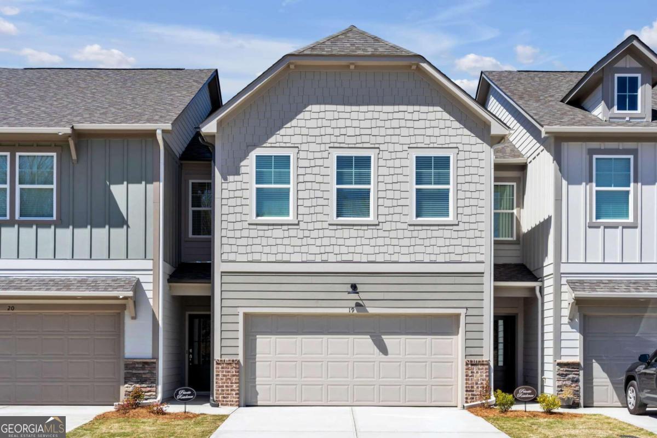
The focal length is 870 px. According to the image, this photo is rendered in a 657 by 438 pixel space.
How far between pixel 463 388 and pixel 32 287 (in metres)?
8.90

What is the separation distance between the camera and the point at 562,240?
59.1 feet

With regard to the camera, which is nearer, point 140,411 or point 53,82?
point 140,411

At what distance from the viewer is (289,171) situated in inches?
706

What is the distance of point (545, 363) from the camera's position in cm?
1836

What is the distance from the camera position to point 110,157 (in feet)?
58.8

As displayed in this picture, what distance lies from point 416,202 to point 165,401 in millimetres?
6590

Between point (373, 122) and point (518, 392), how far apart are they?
613 cm

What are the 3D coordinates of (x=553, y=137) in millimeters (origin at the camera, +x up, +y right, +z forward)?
(1684, 4666, 18047)

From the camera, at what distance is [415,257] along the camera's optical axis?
17812mm

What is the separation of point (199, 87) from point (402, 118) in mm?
6015

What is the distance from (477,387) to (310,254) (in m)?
4.30

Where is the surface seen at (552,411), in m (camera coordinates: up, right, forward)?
(-3.72, 4.32, 16.78)

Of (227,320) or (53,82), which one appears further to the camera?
(53,82)

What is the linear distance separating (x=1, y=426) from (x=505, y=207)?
12.1 metres

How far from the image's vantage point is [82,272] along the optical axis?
17.7 meters

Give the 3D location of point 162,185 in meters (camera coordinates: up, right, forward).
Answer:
(0.69, -3.38, 17.78)

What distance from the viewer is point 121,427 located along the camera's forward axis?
14.8 meters

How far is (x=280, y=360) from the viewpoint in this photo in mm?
17859

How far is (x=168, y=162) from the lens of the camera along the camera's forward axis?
18.4 metres
